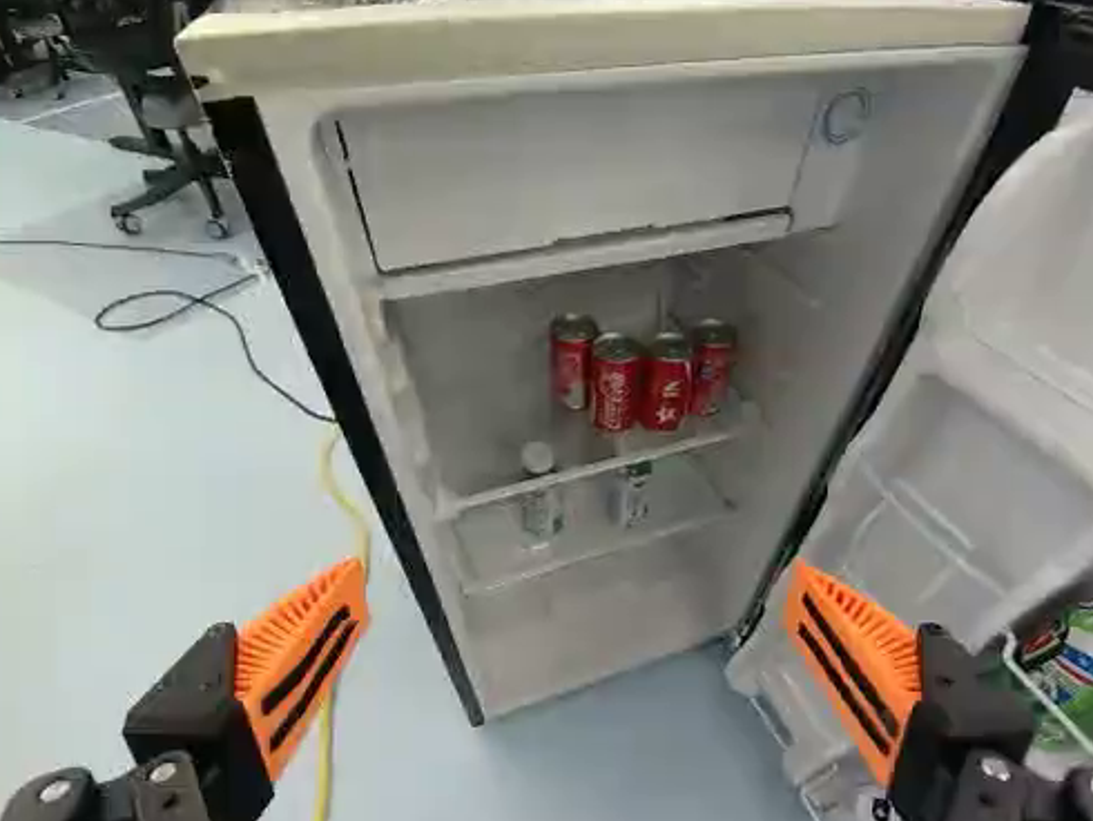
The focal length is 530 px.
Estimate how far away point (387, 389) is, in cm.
33.9
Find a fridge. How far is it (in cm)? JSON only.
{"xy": [1078, 219], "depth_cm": 30.1}
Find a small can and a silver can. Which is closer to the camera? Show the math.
Small can: at (572, 331), depth ≈ 58.8 cm
Silver can: at (543, 507), depth ≈ 69.3 cm
Depths: 58.8 < 69.3
Closer: small can
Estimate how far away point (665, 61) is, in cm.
25.4
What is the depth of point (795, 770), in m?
0.685
